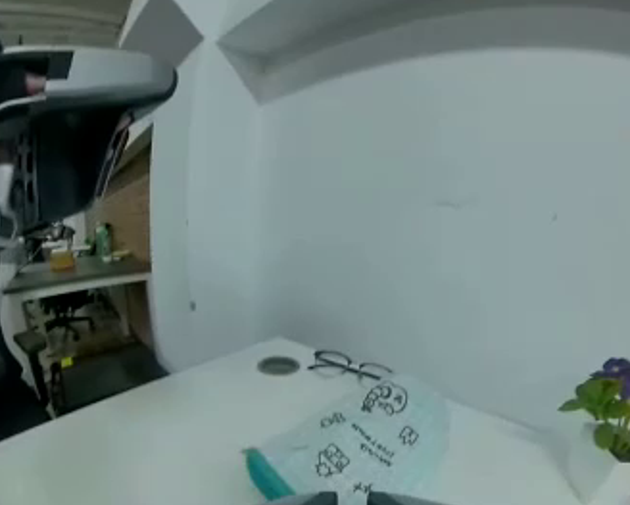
the spot at pixel x=95, y=432 depth (from camera) ... 25.5cm
the spot at pixel x=410, y=271 camera range ... 52.0cm
the spot at pixel x=450, y=210 depth estimate ... 47.2cm
depth at the spot at pixel x=438, y=321 ... 47.5cm
